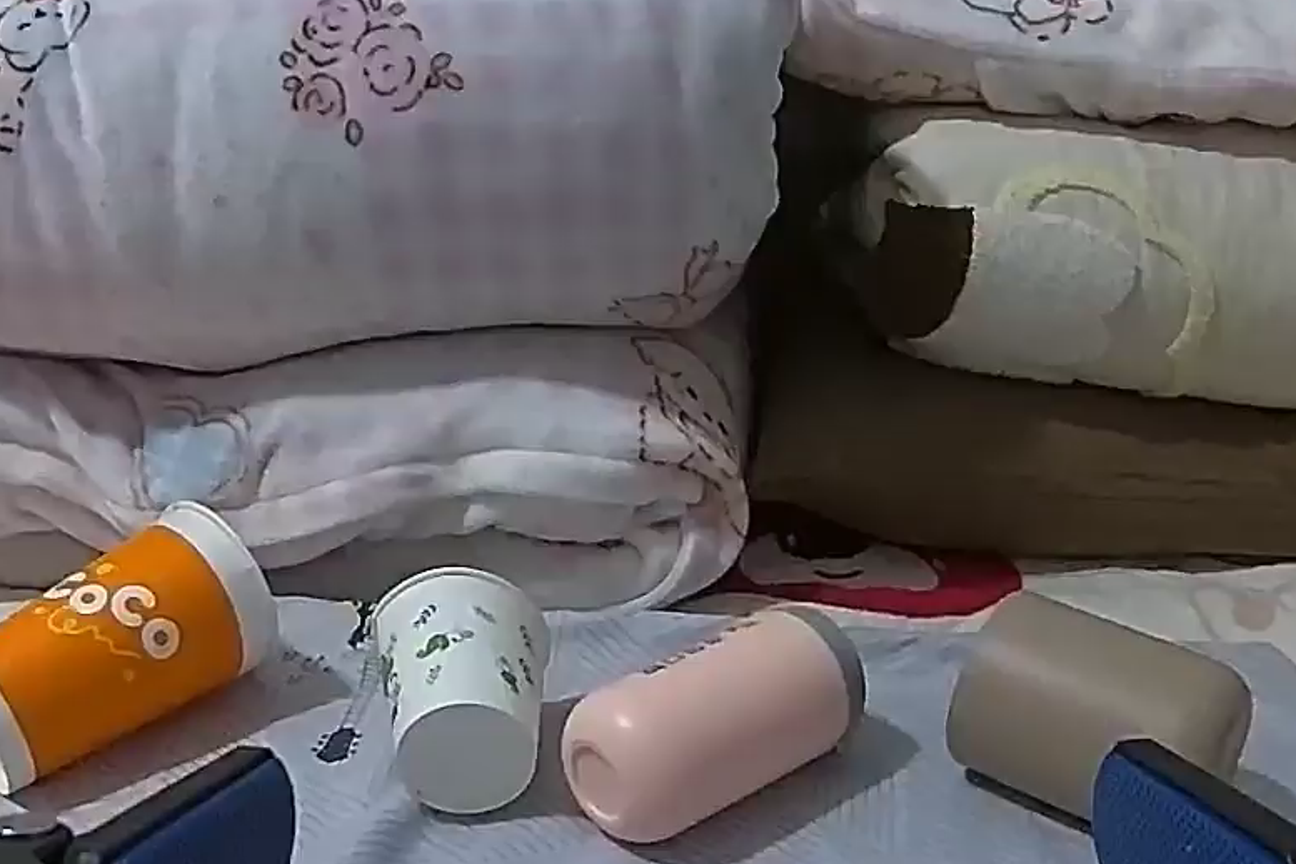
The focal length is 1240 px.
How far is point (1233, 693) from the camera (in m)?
0.407
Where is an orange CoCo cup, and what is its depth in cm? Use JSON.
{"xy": [170, 616], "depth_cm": 45.3}
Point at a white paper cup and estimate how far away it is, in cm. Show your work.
Location: (457, 639)
Edges: (384, 690), (541, 690)
Size in the image = 541 - 384 = 157 px
True size ~ 5.7 cm
Depth = focal length * true size / size in the image = 1240 * 5.7 / 157 = 45.0 cm
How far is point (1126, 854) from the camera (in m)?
0.123
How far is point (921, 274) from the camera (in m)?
0.638
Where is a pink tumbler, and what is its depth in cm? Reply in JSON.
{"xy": [689, 736], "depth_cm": 41.7}
